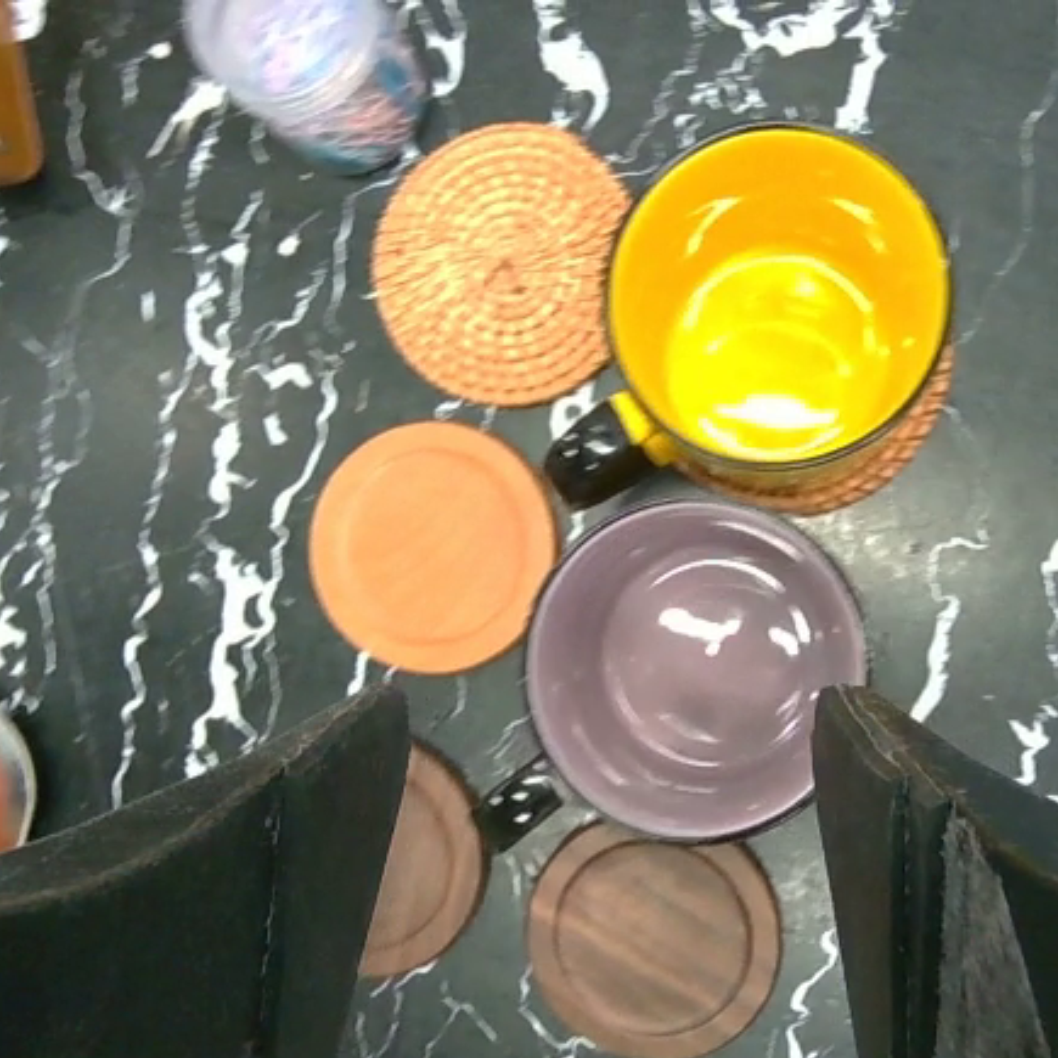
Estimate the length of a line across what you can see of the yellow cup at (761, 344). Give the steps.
Physical size ≈ 9.0 cm
Edges: (718, 478), (831, 133)
Apparent size = √((831 − 718)² + (478 − 133)²) = 363 px
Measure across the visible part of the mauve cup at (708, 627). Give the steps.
Physical size ≈ 8.6 cm
Edges: (613, 817), (766, 513)
Apparent size = √((766 − 613)² + (817 − 513)²) = 340 px
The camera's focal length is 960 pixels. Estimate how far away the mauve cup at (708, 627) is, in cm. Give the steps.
Depth = focal length × physical size / apparent size = 960 × 8.6 / 340 = 24.3 cm
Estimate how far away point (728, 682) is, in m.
0.264
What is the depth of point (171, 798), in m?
0.094
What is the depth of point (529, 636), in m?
0.245
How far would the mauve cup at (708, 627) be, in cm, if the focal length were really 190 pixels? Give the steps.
Depth = focal length × physical size / apparent size = 190 × 8.6 / 340 = 4.8 cm
